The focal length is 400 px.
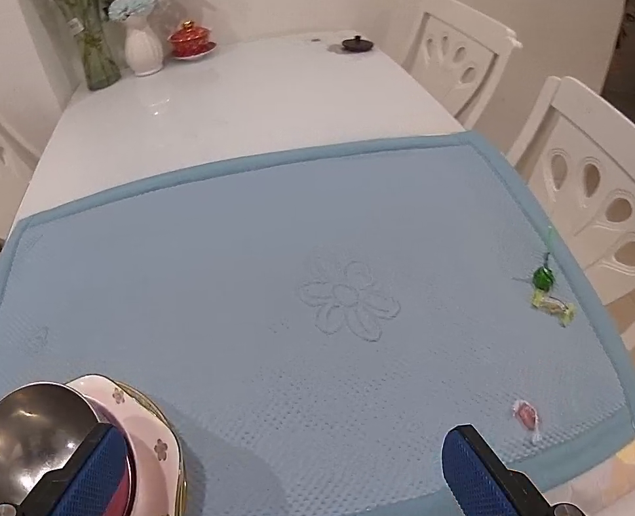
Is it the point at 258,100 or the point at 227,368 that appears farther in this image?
the point at 258,100

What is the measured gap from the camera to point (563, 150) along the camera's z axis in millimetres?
471

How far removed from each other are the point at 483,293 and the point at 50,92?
857 mm

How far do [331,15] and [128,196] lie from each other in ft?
2.35

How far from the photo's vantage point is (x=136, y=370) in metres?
0.31

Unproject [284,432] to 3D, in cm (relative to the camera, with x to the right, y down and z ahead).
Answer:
(-2.4, 12.9, 27.9)

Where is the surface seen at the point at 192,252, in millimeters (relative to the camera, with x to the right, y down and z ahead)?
(-128, -7, 401)

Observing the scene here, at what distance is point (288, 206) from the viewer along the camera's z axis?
0.44 metres

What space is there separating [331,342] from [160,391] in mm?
150

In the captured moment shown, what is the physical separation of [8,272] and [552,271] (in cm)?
62.3

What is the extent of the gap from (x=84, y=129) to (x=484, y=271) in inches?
27.28

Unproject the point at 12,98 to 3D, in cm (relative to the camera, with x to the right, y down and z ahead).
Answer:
(-62.3, -37.0, 62.3)

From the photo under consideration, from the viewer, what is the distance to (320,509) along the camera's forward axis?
0.24 metres

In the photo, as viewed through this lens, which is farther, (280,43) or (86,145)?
(280,43)

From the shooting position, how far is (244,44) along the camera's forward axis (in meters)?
0.85

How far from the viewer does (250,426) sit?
0.28 metres

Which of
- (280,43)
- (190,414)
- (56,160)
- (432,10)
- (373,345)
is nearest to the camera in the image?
(190,414)

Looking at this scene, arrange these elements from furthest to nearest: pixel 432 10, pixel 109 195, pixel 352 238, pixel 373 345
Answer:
1. pixel 432 10
2. pixel 109 195
3. pixel 352 238
4. pixel 373 345

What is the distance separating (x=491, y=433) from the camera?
0.27m

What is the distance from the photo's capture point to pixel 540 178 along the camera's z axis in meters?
0.52

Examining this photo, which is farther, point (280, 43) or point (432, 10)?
point (280, 43)

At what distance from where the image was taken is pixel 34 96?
64.3cm

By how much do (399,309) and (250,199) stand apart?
0.21 meters
